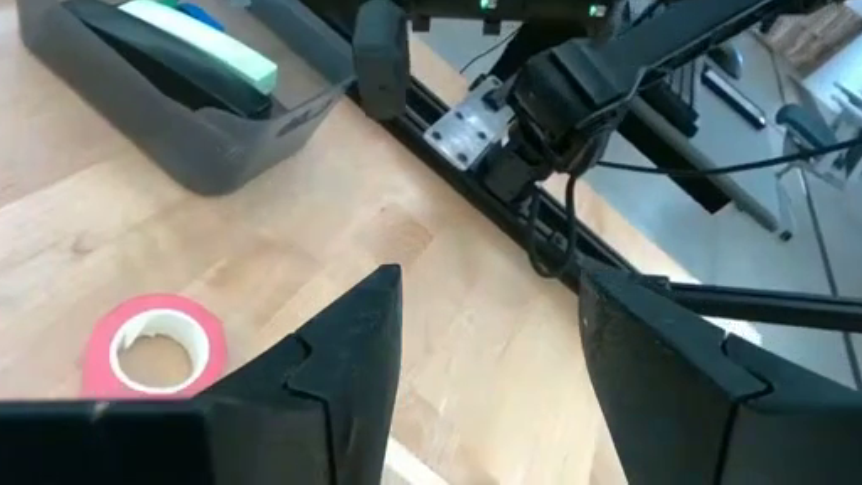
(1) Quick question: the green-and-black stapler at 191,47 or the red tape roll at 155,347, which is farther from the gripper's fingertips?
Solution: green-and-black stapler
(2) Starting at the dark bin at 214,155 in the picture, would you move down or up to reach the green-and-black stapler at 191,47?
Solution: up
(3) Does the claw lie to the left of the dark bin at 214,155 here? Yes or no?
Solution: No
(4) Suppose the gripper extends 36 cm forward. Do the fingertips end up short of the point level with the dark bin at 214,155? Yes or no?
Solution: No
